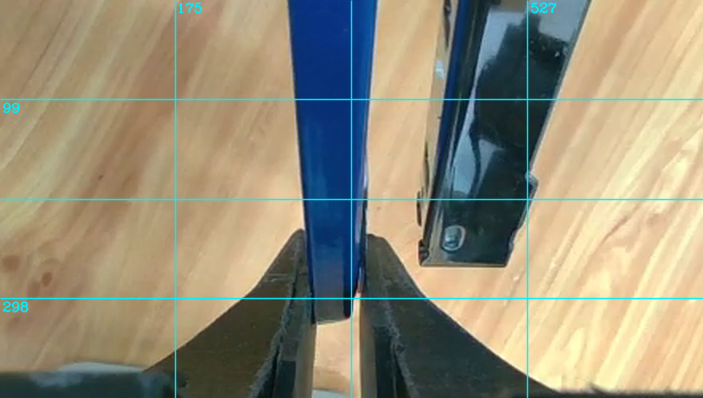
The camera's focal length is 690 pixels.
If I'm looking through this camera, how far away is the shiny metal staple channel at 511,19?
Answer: Roughly 108 millimeters.
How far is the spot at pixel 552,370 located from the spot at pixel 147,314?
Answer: Roughly 156 millimeters.
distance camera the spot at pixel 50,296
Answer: Roughly 215 millimeters.
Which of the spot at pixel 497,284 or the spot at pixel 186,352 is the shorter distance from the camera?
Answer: The spot at pixel 186,352.
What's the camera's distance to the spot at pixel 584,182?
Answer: Roughly 264 millimeters.
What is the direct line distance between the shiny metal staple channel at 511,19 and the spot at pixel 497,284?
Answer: Roughly 166 millimeters.
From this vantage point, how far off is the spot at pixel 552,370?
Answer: Roughly 272 millimeters.
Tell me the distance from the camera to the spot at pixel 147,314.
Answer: Roughly 225 millimeters.
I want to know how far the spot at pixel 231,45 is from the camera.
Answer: Roughly 219 millimeters.
